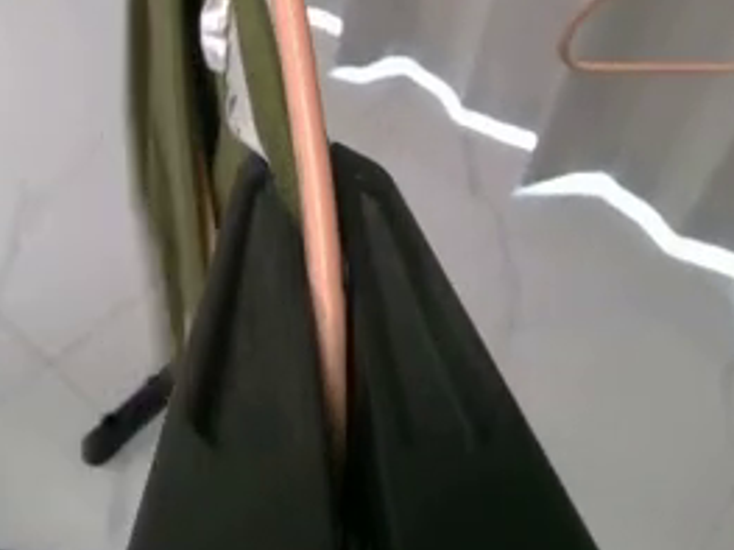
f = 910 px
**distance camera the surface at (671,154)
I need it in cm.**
145.7

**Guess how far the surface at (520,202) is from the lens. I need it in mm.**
1553

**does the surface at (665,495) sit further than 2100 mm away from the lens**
No.

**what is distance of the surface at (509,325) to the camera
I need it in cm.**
141.9

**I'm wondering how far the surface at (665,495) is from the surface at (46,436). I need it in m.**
0.835

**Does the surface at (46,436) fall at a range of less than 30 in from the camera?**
No.

